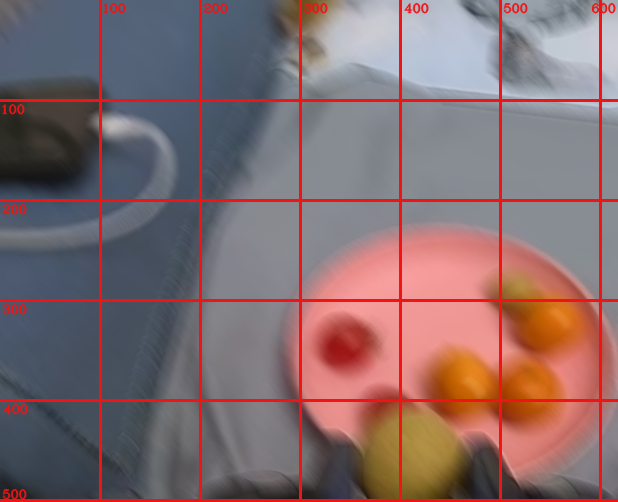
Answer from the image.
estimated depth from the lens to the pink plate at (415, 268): 18.8 inches.
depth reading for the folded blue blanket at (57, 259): 13.2 inches.
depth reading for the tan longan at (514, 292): 17.4 inches.
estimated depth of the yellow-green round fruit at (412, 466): 4.9 inches.
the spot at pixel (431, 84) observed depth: 25.8 inches.
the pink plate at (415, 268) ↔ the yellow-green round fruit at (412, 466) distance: 14.1 inches.
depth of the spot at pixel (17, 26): 19.0 inches.
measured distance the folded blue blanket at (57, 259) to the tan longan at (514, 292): 11.1 inches.
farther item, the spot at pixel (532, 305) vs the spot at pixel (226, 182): The spot at pixel (226, 182).
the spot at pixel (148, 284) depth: 16.2 inches.
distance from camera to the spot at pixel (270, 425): 15.8 inches.
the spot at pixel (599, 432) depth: 15.1 inches.
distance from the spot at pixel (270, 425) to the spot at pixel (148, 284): 4.3 inches.
